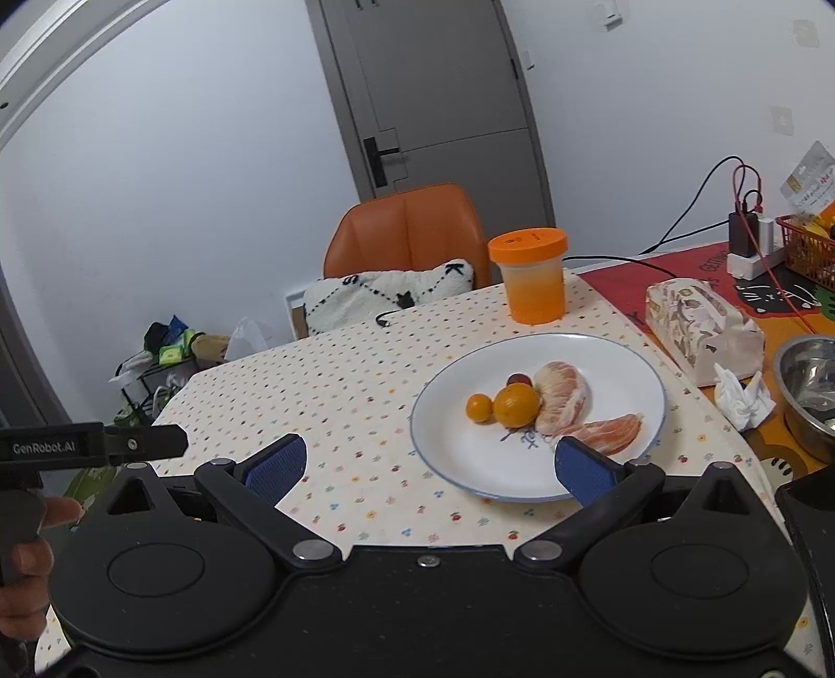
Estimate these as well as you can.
Q1. The white tissue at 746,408 doesn't move. Which way, right or left, does the large orange at 514,403 need to travel in the image to reach it?
[A] left
[B] right
A1. B

Q2. With the white tissue as the reference, is the white plate at 494,462 to its left or right in the image?
[A] left
[B] right
A2. A

Q3. I'm curious, is the large orange at 514,403 wider than 3 inches?
[A] Yes
[B] No
A3. B

